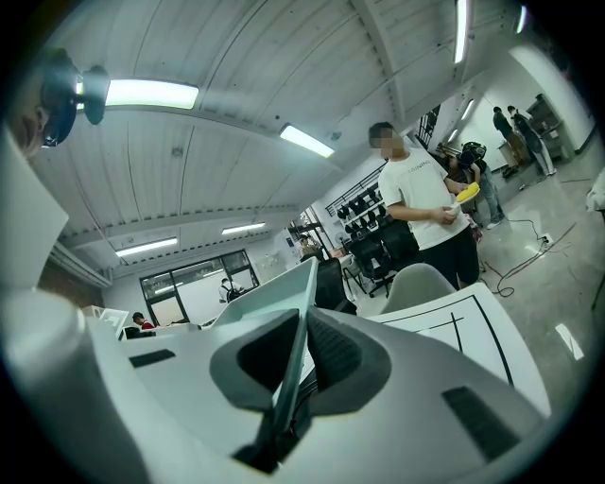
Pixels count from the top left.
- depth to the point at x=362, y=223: 2.80 m
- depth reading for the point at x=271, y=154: 2.09 m
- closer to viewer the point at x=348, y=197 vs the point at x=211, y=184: the point at x=211, y=184
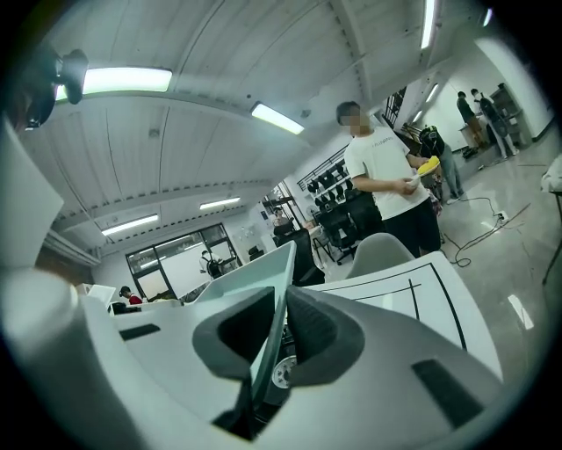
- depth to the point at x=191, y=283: 3.45 m
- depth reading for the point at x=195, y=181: 2.43 m
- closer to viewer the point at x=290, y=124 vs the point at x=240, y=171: the point at x=290, y=124
